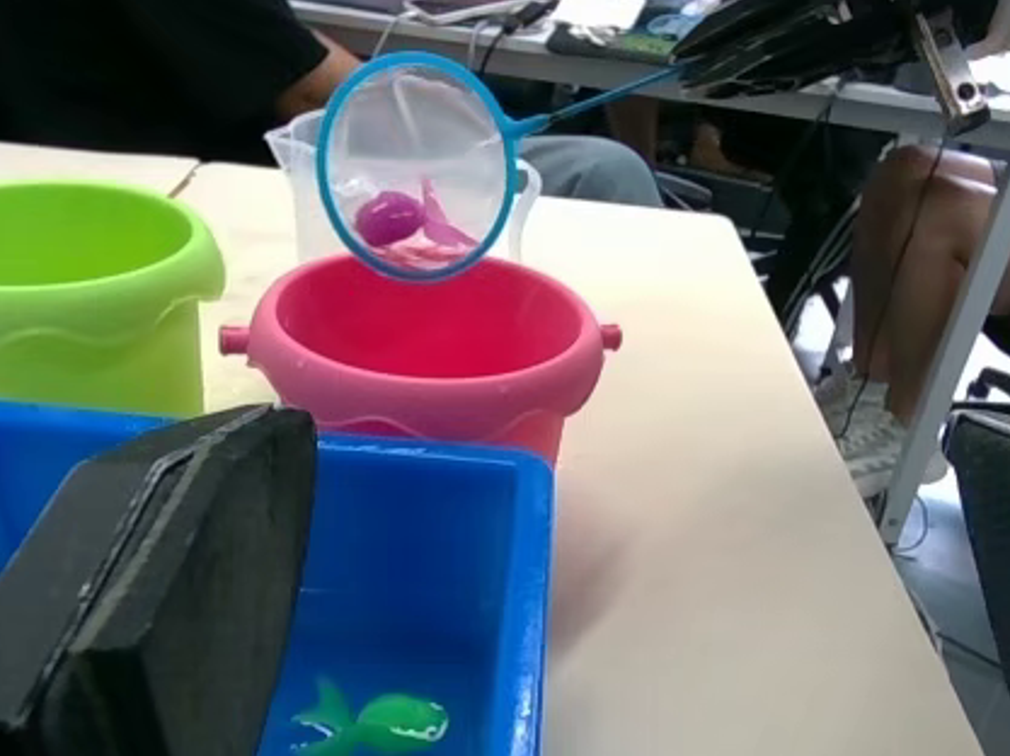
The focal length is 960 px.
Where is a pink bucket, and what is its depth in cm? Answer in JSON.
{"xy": [488, 354], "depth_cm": 35.7}
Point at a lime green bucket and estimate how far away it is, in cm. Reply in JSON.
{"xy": [56, 294], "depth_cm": 29.7}
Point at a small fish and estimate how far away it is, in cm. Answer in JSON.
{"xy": [396, 725], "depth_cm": 25.3}
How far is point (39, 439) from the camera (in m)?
0.266
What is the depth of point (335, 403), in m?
0.277
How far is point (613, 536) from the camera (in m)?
0.377
